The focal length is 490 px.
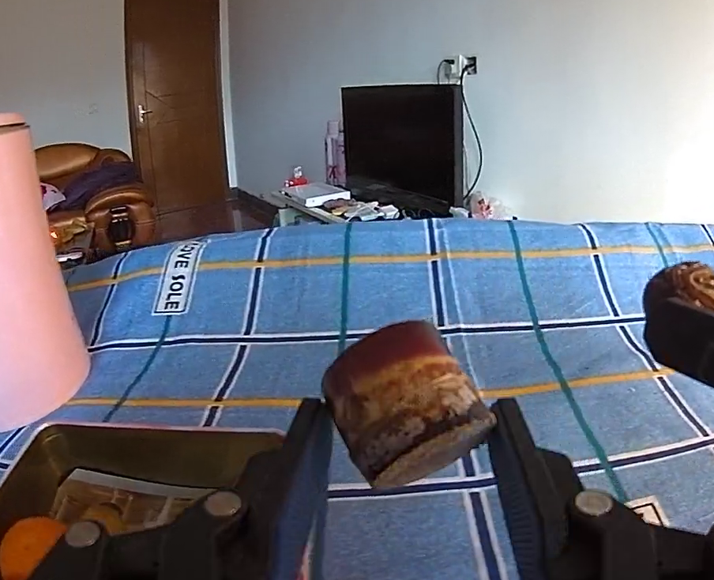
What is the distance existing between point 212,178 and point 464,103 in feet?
10.438

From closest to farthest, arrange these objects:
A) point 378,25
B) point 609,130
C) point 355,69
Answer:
point 609,130 → point 378,25 → point 355,69

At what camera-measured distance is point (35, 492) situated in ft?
0.656

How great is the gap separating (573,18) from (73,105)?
12.448 ft

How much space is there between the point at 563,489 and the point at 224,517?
6.2cm

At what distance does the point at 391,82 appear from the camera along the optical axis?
81.69 inches

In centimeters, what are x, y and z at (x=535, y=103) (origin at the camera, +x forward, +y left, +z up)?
(143.8, -58.1, 62.4)

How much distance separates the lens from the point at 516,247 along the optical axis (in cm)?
42.7

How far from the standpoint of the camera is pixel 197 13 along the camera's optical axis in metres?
3.696

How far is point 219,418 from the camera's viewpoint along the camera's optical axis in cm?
29.5

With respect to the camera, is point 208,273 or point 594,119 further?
point 594,119

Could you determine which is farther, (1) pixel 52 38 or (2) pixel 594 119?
(1) pixel 52 38

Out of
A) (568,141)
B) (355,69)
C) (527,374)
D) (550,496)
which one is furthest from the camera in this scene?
(355,69)

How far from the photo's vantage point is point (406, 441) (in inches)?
3.81

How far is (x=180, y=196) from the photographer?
4.207 metres

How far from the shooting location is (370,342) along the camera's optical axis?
113 mm

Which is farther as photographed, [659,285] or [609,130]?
[609,130]

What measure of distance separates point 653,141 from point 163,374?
133.4 cm

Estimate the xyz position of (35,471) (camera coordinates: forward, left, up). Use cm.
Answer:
(20.5, 17.6, -9.6)

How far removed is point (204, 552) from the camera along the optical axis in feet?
0.218

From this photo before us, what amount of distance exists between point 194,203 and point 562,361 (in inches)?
173.34

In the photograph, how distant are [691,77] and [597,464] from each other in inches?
48.45

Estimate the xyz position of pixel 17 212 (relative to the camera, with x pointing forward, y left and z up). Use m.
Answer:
(0.275, 0.240, 0.053)
